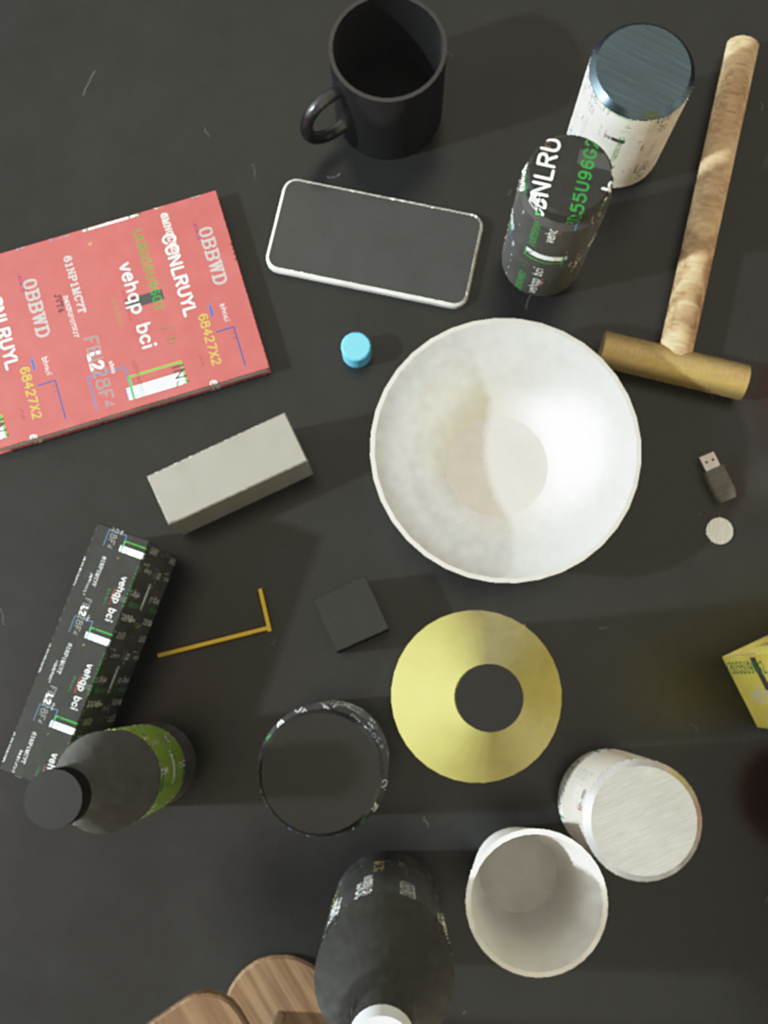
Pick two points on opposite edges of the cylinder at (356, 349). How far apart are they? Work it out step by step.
True span ≈ 2.6 cm
Edges: (356, 332), (356, 367)
Apparent span = 367 − 332 = 35 px
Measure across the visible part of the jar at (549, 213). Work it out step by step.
True span ≈ 5.8 cm
Edges: (514, 205), (598, 225)
Apparent span = √((598 − 514)² + (225 − 205)²) = 86 px
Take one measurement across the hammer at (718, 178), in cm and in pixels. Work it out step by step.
True span ≈ 28.7 cm
Edges: (670, 382), (752, 38)
Apparent span = √((752 − 670)² + (382 − 38)²) = 354 px
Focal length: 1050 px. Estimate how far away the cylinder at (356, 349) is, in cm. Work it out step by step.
Distance = focal length × true span / apparent span = 1050 × 2.6 / 35 = 78.0 cm
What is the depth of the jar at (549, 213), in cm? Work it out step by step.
Distance = focal length × true span / apparent span = 1050 × 5.8 / 86 = 70.8 cm
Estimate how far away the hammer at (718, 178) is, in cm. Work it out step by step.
Distance = focal length × true span / apparent span = 1050 × 28.7 / 354 = 85.1 cm
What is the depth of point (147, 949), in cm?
74.8
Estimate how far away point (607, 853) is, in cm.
64.9
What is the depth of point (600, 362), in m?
0.74
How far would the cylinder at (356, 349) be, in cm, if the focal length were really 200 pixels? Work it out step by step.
Distance = focal length × true span / apparent span = 200 × 2.6 / 35 = 14.9 cm
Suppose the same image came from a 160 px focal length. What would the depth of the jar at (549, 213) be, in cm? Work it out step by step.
Distance = focal length × true span / apparent span = 160 × 5.8 / 86 = 10.8 cm
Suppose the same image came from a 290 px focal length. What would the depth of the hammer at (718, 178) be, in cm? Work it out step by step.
Distance = focal length × true span / apparent span = 290 × 28.7 / 354 = 23.5 cm
